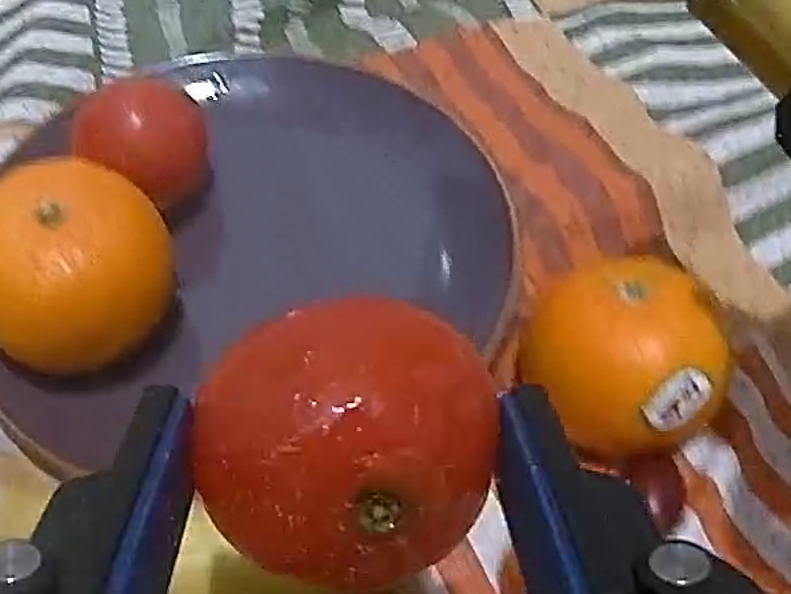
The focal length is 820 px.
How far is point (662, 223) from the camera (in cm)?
29.2
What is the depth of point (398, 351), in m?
0.111
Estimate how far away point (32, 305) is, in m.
0.221
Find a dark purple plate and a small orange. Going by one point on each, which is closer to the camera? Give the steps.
Dark purple plate: at (343, 183), depth ≈ 30.6 cm
Small orange: at (68, 267), depth ≈ 22.3 cm
Depths: 22.3 < 30.6
Closer to the camera: small orange
